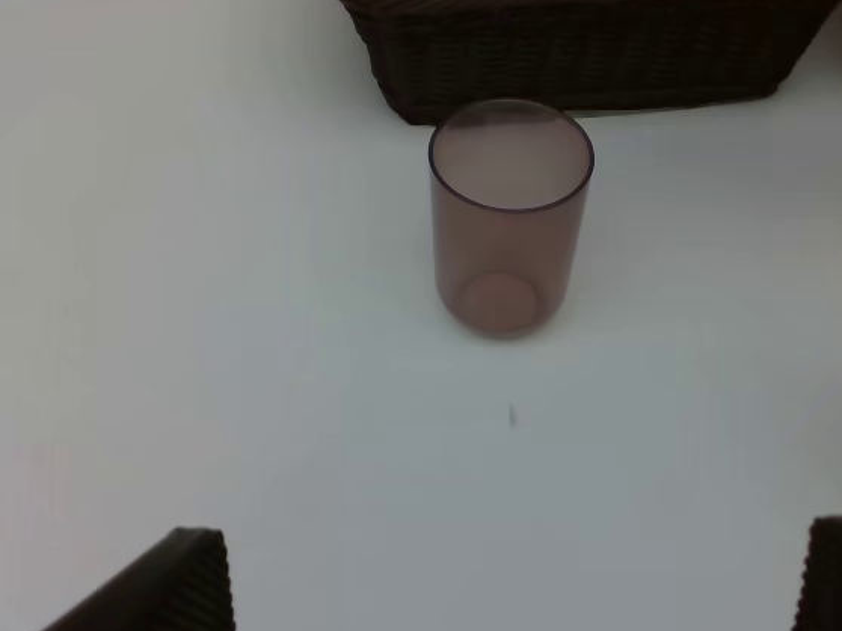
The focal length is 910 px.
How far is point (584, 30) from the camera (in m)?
0.473
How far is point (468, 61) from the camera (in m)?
0.482
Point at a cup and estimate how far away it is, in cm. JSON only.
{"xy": [510, 160], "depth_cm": 39.8}
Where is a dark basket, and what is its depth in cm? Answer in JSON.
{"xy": [565, 35], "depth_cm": 47.4}
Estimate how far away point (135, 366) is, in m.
0.417
